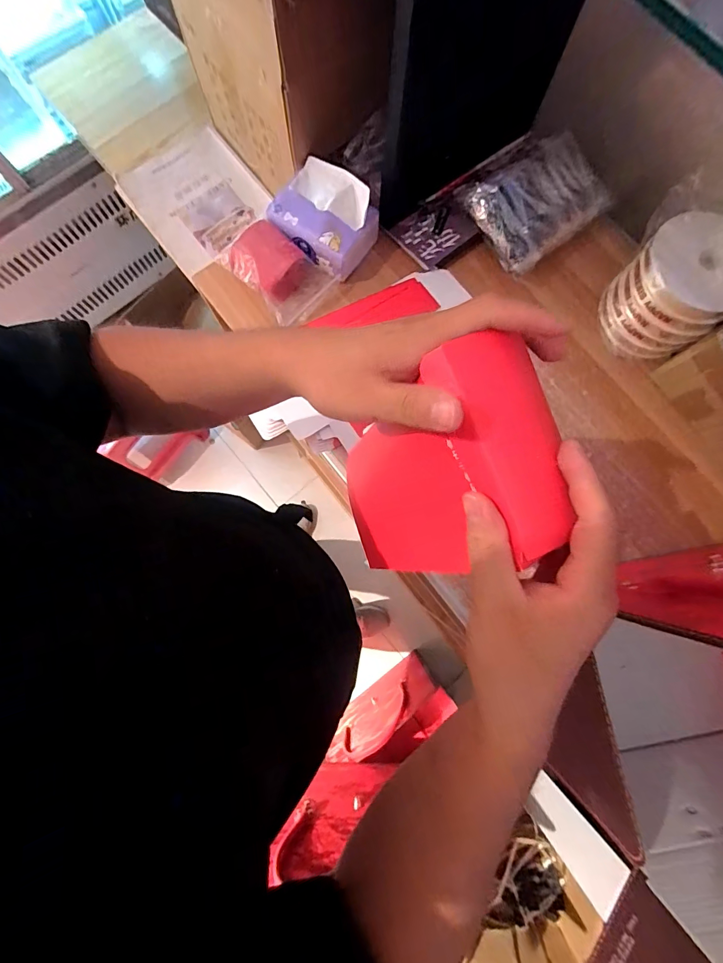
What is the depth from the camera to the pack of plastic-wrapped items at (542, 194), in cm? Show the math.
Edge pixels: (486, 237), (588, 162)
Real size parallel to the image plane ~ 18.9 cm
Apparent size = sqrt((588 - 486)**2 + (237 - 162)**2) = 127 px
Focal length ~ 390 px
Depth = focal length * real size / apparent size = 390 * 18.9 / 127 = 58.0 cm
